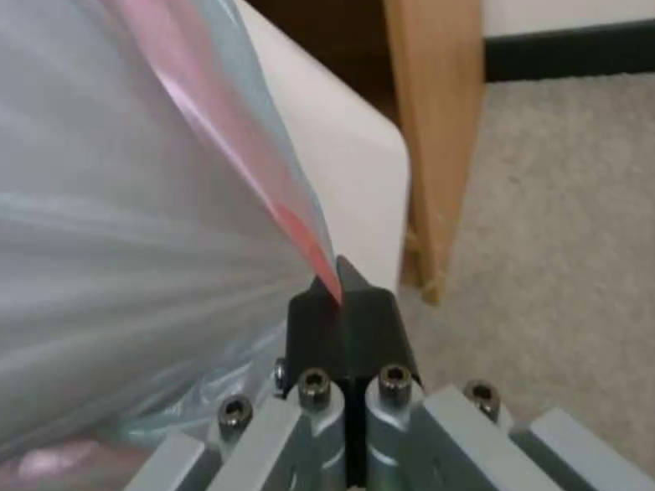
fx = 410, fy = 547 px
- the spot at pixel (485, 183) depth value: 511 mm
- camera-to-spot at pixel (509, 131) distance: 549 mm
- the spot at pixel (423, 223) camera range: 385 mm
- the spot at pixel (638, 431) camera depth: 329 mm
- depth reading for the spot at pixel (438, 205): 410 mm
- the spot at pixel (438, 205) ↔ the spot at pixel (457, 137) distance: 96 mm
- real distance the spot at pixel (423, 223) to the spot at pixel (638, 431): 205 mm
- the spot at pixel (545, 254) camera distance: 436 mm
